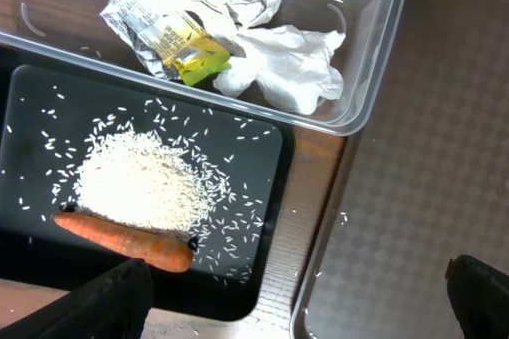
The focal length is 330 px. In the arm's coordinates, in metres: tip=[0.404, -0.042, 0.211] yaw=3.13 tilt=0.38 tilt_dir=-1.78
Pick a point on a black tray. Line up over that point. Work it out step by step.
Black tray: pixel (38, 255)
Spot straight below the gripper: (278, 176)
Gap right in the picture ≈ -0.227 m
Gap up in the picture ≈ -0.079 m
Picture right, in the arm's axes = (cos(yaw), sin(yaw)) = (cos(3.13), sin(3.13)) = (-1.000, 0.012)
Picture up, in the arm's axes = (-sin(yaw), cos(yaw)) = (-0.012, -1.000)
Move = gap right × picture right + gap up × picture up = -0.227 × (-1.000, 0.012) + (-0.079) × (-0.012, -1.000) = (0.228, 0.076) m
New position = tip + move = (0.404, -0.042) + (0.228, 0.076) = (0.632, 0.034) m
Length of the move = √(0.228² + 0.076²) = 0.240 m
Already lined up (within 0.02 m)? 0.240 ≥ 0.02, so no
